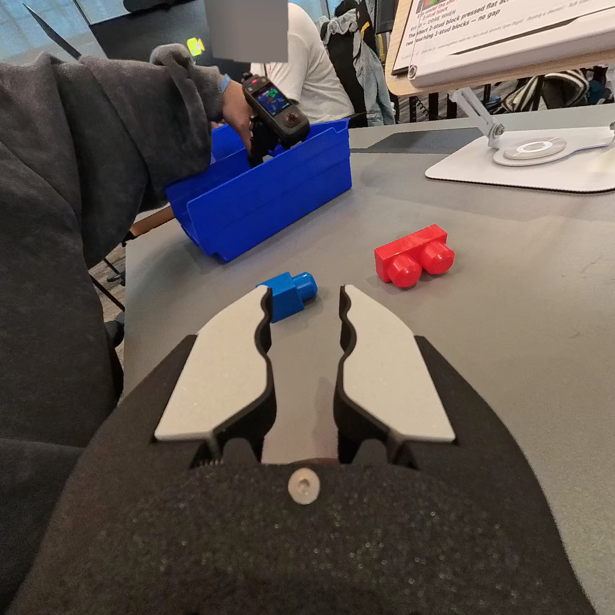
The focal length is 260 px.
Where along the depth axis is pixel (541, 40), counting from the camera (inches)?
It's roughly 8.1 in from the lens.
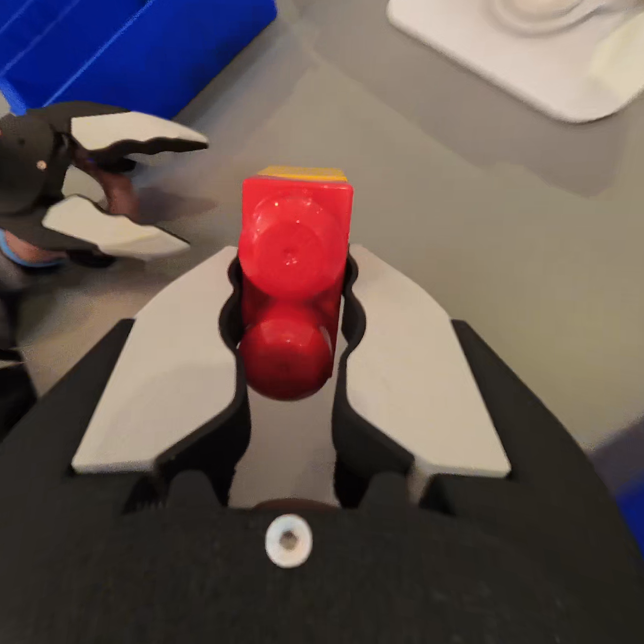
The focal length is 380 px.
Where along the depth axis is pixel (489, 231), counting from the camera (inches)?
It's roughly 11.2 in from the lens.
